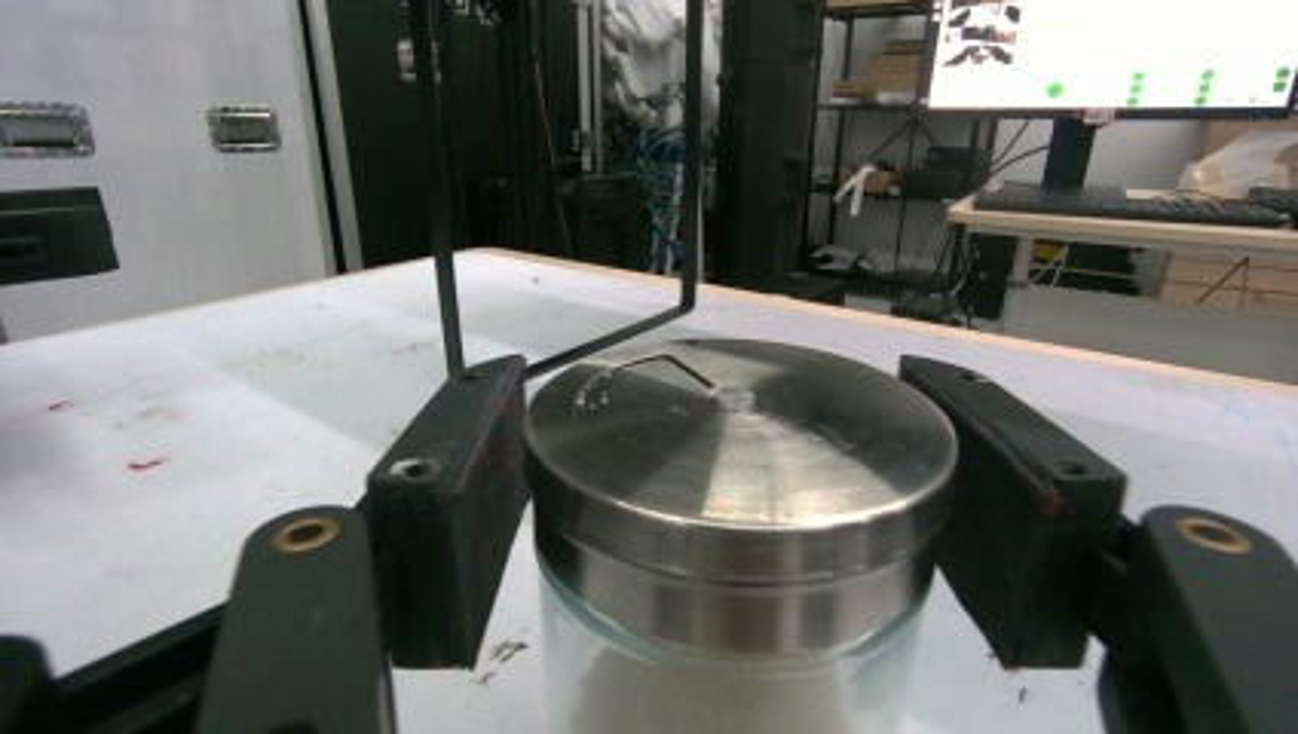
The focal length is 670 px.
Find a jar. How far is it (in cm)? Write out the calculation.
Location: (742, 463)
Opposite edges: (537, 536), (935, 536)
Apparent size = 935 − 537 = 398 px
True size ≈ 3.5 cm
Depth = focal length × true size / apparent size = 670 × 3.5 / 398 = 5.9 cm
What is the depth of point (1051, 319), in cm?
145.7
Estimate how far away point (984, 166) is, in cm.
270.0
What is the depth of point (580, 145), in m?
2.487
